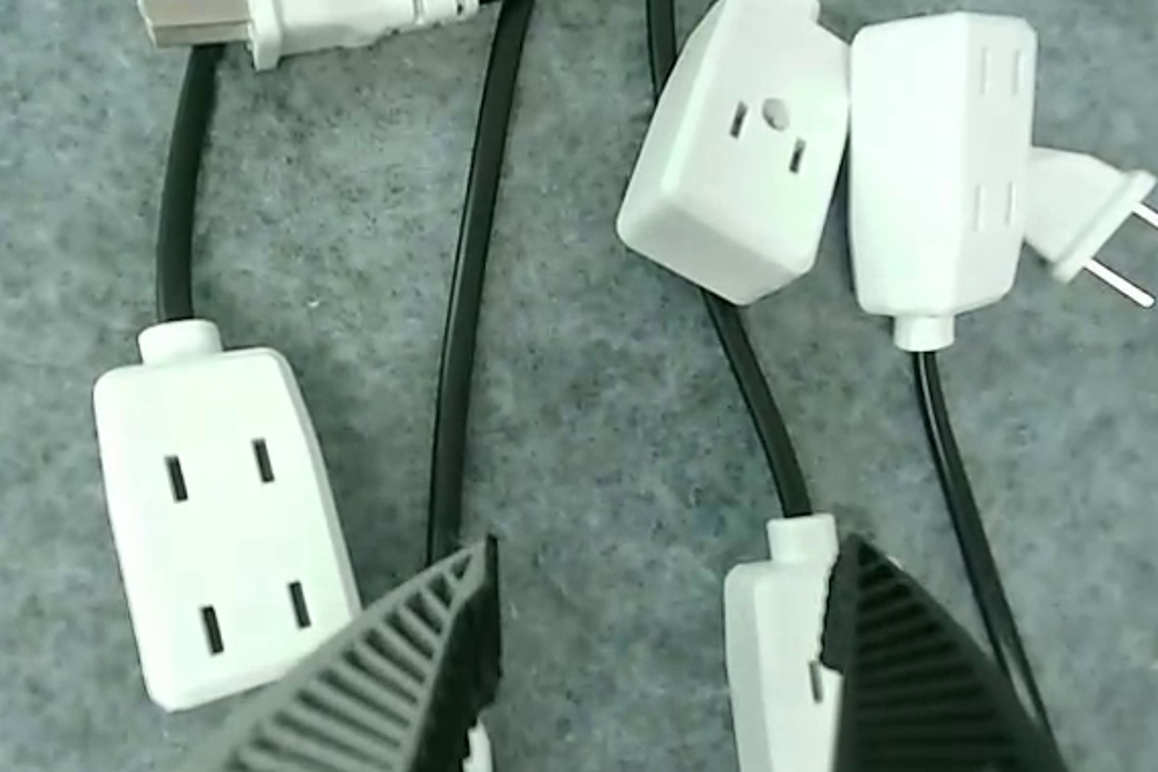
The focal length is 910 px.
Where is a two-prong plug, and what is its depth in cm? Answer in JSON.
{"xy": [1079, 196], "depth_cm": 17.8}
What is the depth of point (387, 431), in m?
0.162
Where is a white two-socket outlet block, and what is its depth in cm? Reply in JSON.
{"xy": [945, 84], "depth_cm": 15.4}
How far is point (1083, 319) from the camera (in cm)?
19.1
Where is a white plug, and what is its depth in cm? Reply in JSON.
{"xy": [232, 551], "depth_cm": 13.1}
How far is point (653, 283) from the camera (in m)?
0.174
